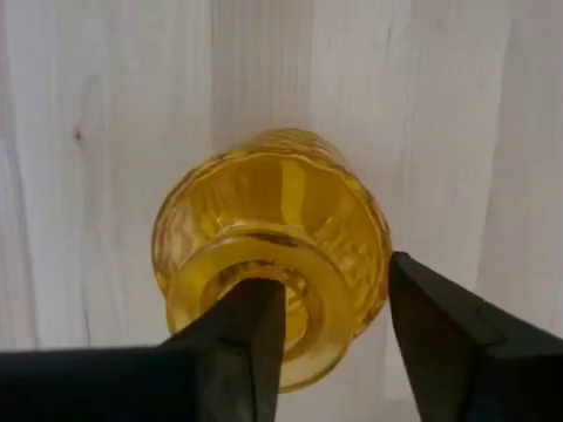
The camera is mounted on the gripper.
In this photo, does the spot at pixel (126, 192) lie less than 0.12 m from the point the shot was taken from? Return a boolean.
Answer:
false
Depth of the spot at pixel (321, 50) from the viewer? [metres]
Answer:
The range from the camera to the spot at pixel (321, 50) is 0.177 m.
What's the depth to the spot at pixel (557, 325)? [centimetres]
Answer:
The spot at pixel (557, 325) sits 20.3 cm from the camera.
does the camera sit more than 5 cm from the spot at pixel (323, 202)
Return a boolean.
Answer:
true
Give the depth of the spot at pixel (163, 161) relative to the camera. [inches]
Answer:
The distance from the camera to the spot at pixel (163, 161) is 7.4 in.
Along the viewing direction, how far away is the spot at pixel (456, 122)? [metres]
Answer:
Looking through the camera, the spot at pixel (456, 122) is about 0.182 m away.
